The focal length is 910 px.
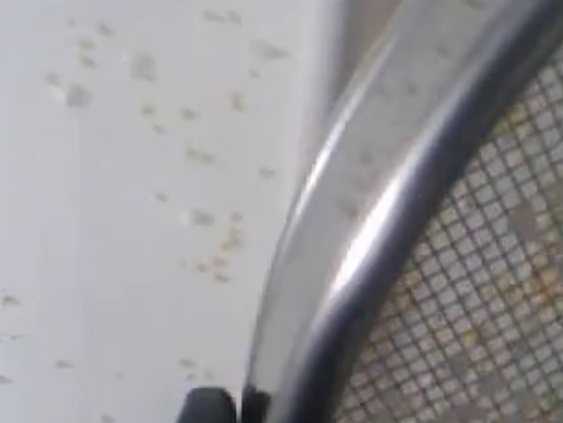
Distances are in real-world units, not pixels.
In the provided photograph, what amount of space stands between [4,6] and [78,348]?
0.210 feet

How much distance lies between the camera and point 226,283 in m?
0.169

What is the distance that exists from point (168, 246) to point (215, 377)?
28 millimetres

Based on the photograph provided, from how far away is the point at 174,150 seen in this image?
0.161 metres

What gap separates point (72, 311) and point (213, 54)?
55 mm

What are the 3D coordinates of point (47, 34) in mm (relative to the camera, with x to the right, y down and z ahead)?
(-40, -30, 153)

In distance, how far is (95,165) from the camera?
0.527 feet

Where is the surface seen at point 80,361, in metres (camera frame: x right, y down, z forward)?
(-0.038, 0.029, 0.172)

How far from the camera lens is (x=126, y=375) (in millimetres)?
174

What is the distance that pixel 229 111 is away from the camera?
0.159 meters

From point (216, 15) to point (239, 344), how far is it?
62 mm

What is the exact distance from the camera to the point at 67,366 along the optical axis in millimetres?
172

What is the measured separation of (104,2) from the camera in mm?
152

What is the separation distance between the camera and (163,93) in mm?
158

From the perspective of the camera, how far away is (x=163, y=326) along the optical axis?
17.1 centimetres

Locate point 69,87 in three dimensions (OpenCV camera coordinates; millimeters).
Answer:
(-37, -21, 156)
